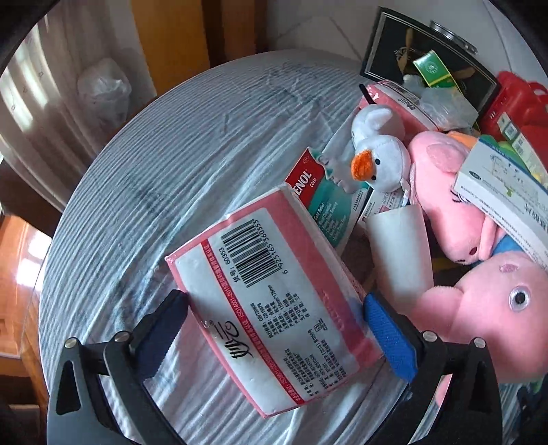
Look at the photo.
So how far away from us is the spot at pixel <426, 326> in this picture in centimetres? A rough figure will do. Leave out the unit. 9
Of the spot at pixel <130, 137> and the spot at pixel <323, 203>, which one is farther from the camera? spot at pixel <130, 137>
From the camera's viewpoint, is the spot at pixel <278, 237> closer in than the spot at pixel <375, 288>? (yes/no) yes
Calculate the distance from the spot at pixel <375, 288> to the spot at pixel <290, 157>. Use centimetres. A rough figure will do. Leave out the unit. 15
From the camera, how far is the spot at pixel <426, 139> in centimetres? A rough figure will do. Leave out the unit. 13
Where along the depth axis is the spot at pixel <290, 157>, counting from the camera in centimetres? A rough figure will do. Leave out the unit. 21
